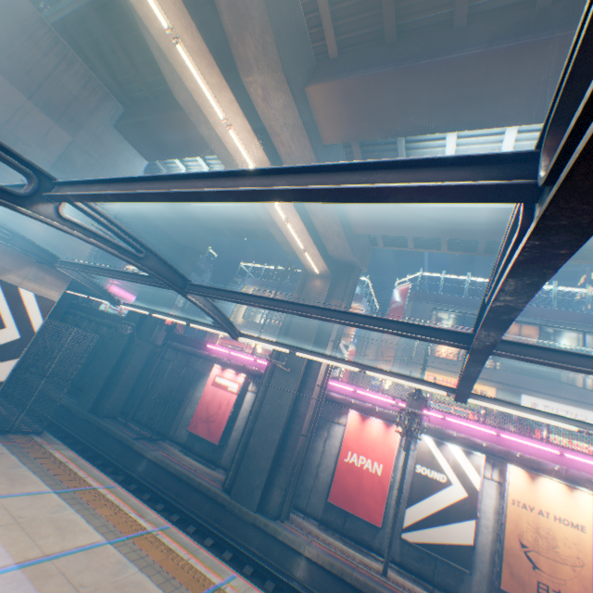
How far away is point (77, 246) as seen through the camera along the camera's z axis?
13.5 meters

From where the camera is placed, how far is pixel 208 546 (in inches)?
471

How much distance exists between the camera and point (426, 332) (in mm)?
5395

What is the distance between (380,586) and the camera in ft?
36.0

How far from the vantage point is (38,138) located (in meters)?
11.8

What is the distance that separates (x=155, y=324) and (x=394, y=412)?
1787 centimetres

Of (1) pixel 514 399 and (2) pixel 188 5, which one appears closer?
(2) pixel 188 5

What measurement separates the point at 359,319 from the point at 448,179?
3.89 meters

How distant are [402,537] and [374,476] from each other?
95.5 inches

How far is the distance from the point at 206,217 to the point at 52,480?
14.8 meters

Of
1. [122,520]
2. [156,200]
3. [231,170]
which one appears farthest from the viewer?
[122,520]

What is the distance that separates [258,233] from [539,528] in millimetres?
21077

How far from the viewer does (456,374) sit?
25.0 metres

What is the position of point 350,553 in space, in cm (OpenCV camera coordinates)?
(235, 1117, 1288)

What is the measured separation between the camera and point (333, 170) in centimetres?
286

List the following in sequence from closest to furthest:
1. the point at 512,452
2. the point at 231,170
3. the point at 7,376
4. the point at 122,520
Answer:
the point at 231,170, the point at 122,520, the point at 7,376, the point at 512,452

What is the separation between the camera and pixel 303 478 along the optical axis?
15.9 m

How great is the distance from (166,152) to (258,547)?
1847 cm

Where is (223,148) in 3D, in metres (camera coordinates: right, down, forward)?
(-2.88, -5.85, 11.73)

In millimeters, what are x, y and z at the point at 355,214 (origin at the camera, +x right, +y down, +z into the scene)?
(2787, -3885, 14047)

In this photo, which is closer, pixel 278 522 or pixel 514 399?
pixel 278 522

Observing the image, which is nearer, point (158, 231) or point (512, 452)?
point (512, 452)

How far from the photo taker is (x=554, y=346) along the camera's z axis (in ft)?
76.4
